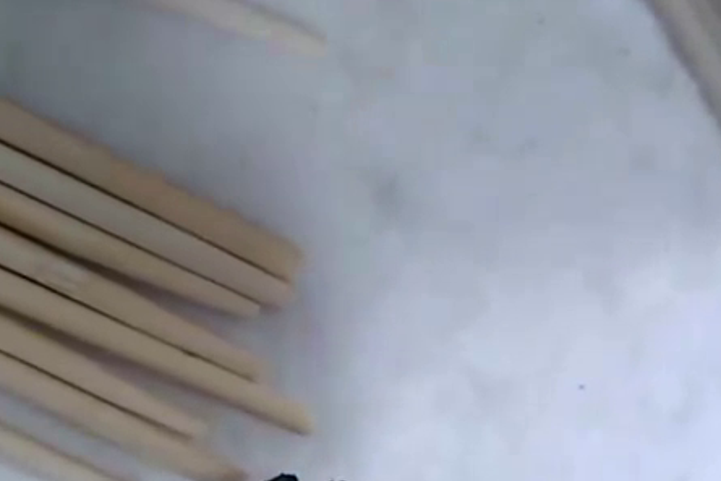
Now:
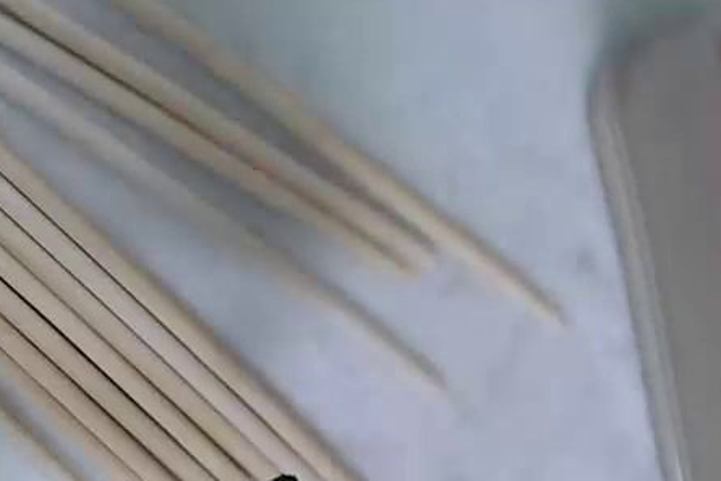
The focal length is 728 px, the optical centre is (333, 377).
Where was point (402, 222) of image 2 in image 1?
out of view
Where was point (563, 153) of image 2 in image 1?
out of view
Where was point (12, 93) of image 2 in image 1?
out of view
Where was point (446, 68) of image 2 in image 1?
out of view
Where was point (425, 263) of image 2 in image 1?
out of view
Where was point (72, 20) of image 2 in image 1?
out of view
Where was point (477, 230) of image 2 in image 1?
out of view
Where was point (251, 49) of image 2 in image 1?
out of view
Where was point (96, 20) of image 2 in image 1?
out of view
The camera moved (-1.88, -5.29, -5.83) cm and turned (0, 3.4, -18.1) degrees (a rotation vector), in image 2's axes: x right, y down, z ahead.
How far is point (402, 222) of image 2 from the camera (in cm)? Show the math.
Same point in image 1: out of view, so can't triangulate
Depth by eye ≈ 17.2 cm
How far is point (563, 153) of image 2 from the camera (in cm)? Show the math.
Same point in image 1: out of view, so can't triangulate
Depth by eye ≈ 17.2 cm
